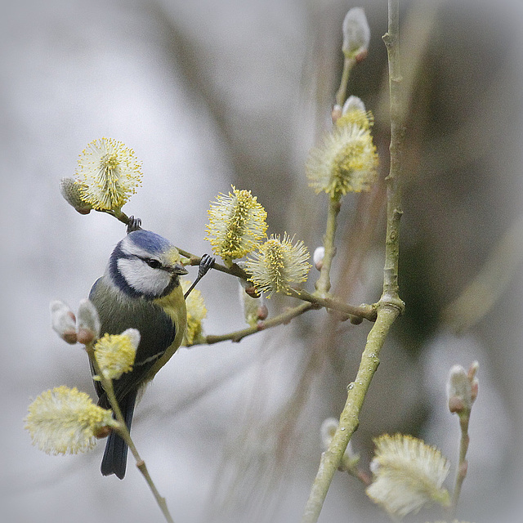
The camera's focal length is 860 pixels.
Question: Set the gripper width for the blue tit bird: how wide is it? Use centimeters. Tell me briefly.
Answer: About 5 centimetres.

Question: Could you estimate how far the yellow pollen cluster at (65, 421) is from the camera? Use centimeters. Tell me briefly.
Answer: Estimated at 31 centimetres.

